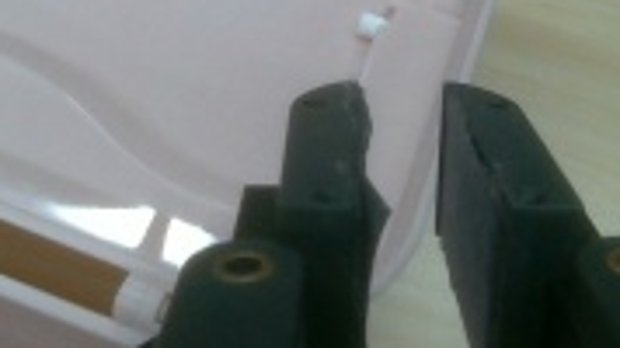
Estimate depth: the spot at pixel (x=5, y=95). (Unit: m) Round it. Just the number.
0.16
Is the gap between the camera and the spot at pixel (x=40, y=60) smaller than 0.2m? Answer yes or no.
Yes.
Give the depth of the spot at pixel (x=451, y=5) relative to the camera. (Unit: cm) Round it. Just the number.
18
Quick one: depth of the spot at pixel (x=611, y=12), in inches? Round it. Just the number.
11
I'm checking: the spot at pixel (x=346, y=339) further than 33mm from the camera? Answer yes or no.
Yes.
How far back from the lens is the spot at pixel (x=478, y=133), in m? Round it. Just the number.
0.09
